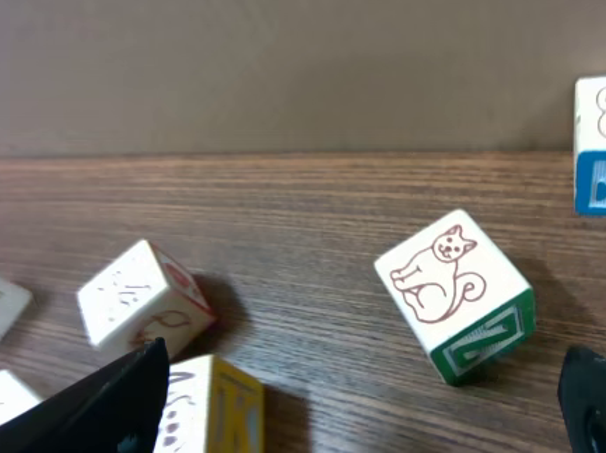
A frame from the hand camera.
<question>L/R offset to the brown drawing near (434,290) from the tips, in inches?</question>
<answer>right by 0.7 in</answer>
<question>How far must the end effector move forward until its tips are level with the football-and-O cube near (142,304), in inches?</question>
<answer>1.9 in</answer>
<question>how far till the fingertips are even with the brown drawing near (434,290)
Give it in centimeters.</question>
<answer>2.3 cm</answer>
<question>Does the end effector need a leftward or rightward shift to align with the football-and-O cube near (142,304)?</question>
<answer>left</answer>
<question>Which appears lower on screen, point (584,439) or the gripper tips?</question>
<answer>point (584,439)</answer>
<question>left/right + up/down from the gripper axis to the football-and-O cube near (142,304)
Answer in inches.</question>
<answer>left by 2.9 in and down by 0.8 in</answer>
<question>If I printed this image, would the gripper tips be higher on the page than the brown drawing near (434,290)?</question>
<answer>no</answer>
